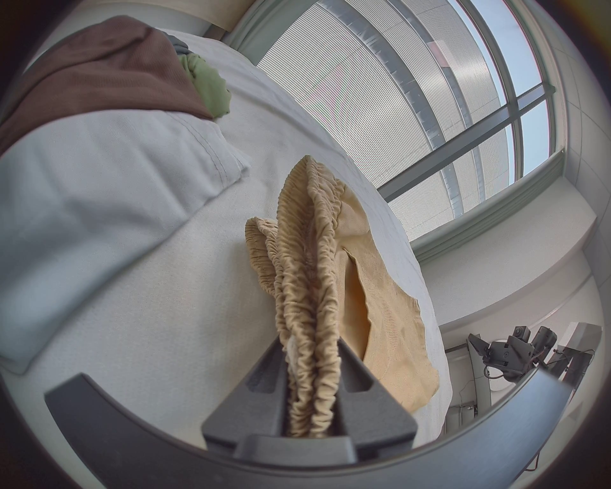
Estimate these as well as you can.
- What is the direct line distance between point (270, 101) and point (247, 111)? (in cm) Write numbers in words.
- Nineteen centimetres.
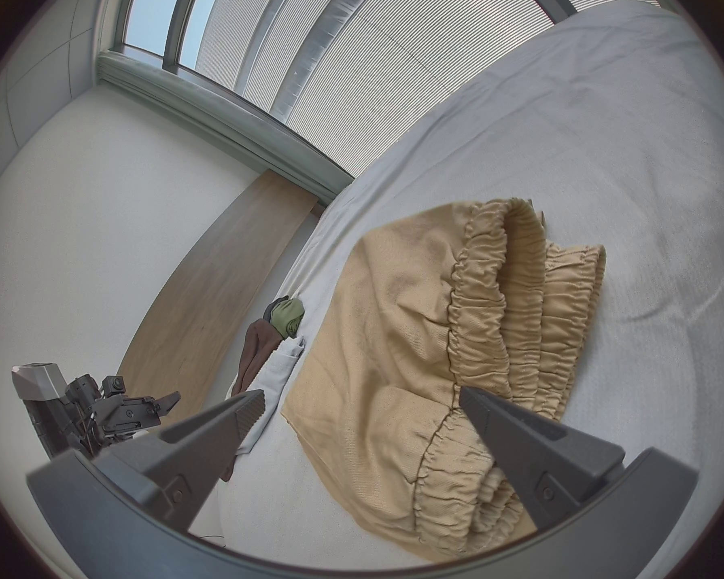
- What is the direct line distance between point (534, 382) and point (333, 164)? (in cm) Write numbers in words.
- One hundred thirty centimetres.
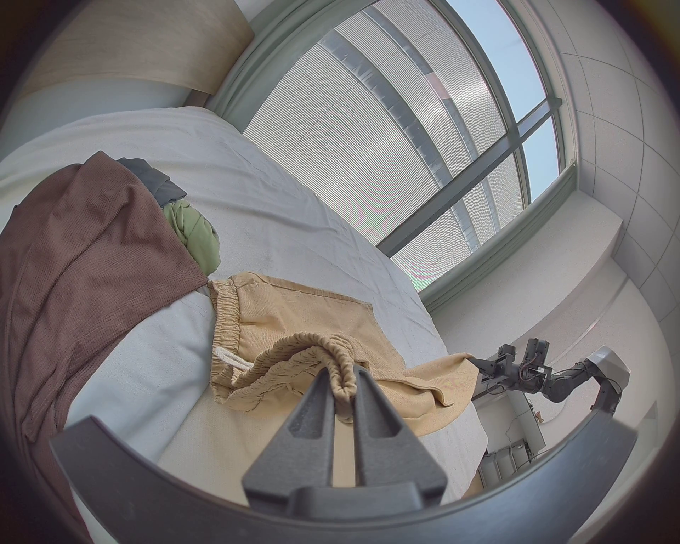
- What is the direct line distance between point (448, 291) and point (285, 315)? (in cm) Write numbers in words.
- Two hundred two centimetres.
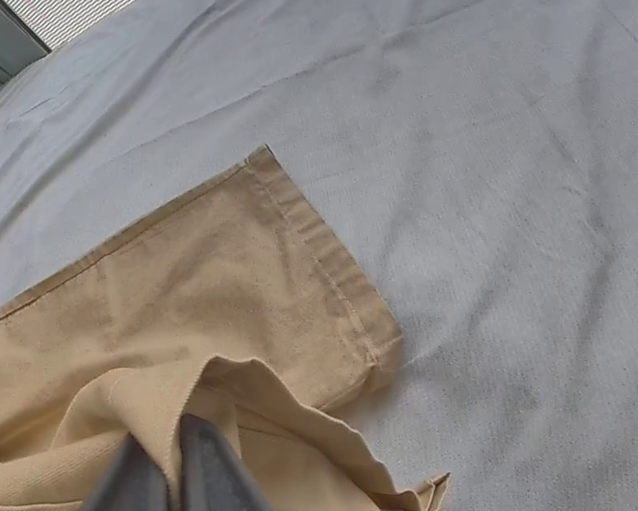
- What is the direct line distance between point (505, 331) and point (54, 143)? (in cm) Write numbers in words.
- Sixty-nine centimetres.
